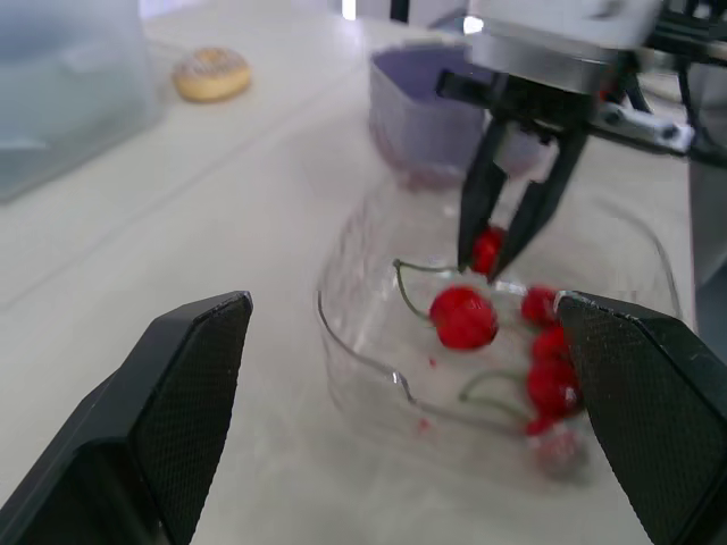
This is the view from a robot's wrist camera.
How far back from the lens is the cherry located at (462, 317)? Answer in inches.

7.8

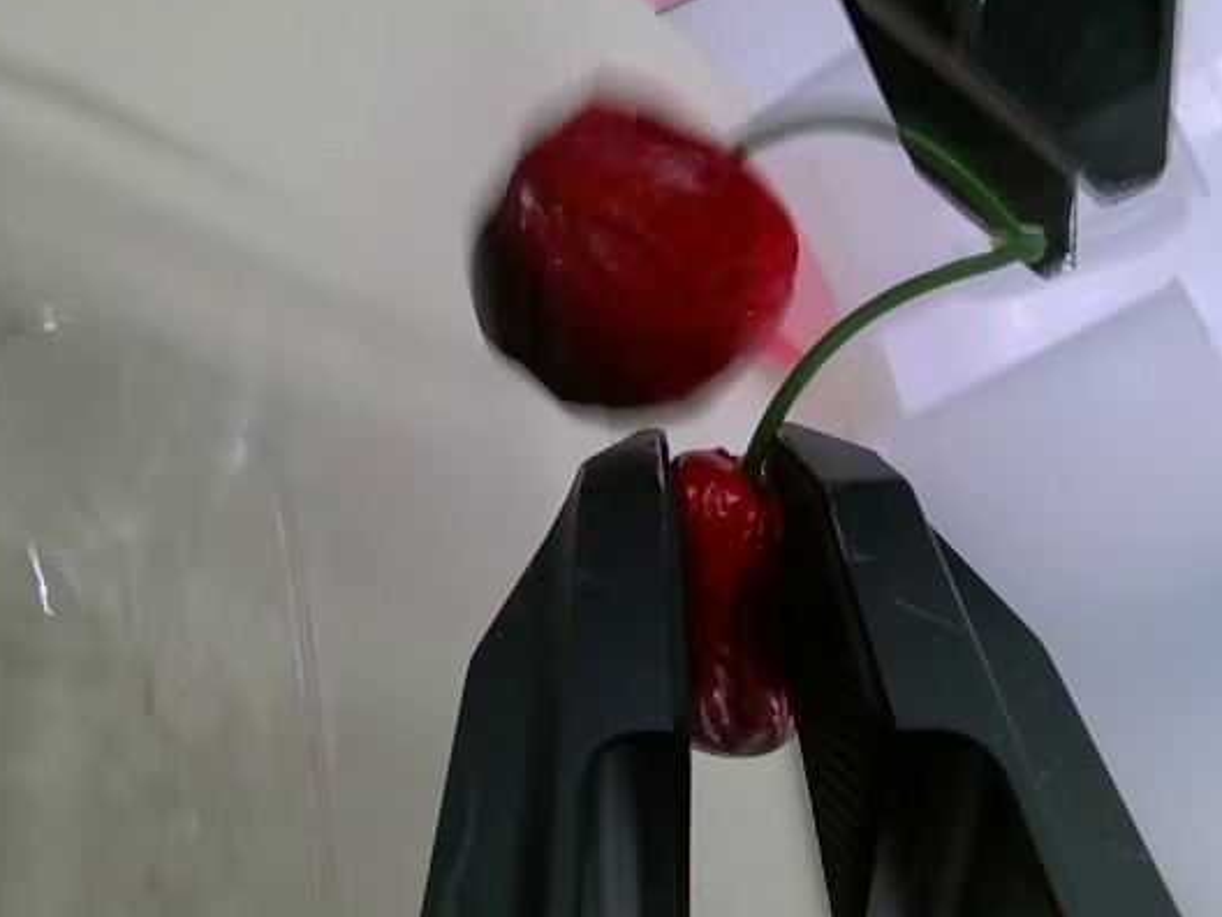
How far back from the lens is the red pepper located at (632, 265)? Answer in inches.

3.3

